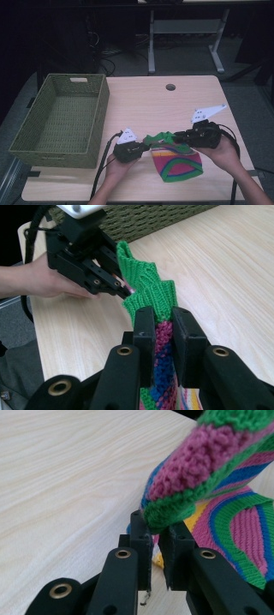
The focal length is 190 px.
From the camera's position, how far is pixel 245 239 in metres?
0.33

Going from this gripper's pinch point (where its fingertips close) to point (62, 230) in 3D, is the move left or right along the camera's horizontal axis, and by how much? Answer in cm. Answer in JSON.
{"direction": "left", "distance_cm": 8.8}

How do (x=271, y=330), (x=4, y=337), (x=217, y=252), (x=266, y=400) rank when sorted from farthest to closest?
(x=4, y=337) → (x=217, y=252) → (x=271, y=330) → (x=266, y=400)

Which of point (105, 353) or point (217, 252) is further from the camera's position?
point (217, 252)

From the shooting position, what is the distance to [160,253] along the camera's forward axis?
347 millimetres

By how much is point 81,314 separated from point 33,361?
0.17 meters

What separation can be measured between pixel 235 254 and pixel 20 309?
4.248ft

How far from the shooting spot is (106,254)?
0.743 feet

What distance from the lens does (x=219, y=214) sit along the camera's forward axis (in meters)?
0.38

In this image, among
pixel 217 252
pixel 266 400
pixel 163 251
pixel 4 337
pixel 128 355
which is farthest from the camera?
pixel 4 337

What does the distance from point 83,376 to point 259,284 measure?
286 millimetres

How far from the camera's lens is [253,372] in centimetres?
21.3

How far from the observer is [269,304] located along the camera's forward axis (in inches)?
10.03

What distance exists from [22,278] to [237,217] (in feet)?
1.32

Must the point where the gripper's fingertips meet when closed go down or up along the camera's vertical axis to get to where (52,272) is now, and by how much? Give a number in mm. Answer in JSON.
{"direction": "up", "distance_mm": 57}

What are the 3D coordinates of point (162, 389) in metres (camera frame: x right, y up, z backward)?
(0.012, -0.039, -0.089)

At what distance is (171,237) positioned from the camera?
0.36 metres

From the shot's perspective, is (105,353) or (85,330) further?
(85,330)

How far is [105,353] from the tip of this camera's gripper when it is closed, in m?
0.17

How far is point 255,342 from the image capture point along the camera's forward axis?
23.0 cm

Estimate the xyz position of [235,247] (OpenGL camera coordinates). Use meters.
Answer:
(0.174, 0.105, -0.322)

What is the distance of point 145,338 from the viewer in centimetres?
7.4

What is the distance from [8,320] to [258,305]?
4.435 ft

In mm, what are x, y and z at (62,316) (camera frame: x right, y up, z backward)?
(-120, -15, -305)

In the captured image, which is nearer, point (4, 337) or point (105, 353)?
point (105, 353)

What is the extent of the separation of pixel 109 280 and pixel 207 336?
148mm

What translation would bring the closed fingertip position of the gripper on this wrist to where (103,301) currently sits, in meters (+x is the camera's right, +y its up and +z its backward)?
(-0.068, 0.018, -0.196)
